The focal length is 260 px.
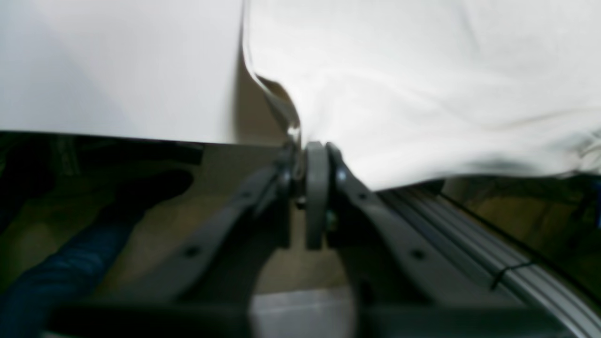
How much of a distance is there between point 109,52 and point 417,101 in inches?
8.64

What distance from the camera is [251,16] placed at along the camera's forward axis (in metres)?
0.178

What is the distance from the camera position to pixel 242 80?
193 millimetres

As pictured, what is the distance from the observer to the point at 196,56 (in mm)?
179

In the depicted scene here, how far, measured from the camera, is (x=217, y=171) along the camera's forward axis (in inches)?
39.43

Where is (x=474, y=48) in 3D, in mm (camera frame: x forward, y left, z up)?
(214, -144, 105)

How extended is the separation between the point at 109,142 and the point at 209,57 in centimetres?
87.4

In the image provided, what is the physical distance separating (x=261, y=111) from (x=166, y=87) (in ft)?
0.229

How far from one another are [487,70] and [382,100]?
0.370 feet

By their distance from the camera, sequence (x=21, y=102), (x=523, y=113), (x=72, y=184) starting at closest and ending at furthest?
(x=21, y=102)
(x=523, y=113)
(x=72, y=184)

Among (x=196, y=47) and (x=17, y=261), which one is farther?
(x=17, y=261)

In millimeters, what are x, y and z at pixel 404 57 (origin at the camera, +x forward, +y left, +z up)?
(201, -78, 90)

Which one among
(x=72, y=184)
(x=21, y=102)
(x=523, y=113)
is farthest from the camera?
(x=72, y=184)

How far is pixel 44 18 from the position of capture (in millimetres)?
149

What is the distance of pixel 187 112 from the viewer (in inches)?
7.59

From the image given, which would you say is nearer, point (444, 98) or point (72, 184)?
point (444, 98)

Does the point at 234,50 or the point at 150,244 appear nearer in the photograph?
the point at 234,50

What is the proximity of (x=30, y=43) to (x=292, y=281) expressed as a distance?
1377 millimetres

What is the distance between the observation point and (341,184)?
0.310 feet

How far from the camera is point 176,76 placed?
0.181 m

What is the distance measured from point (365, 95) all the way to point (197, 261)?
6.50 inches

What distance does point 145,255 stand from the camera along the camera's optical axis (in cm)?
106.9

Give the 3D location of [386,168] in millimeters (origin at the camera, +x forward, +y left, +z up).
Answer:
(180, -57, 2)
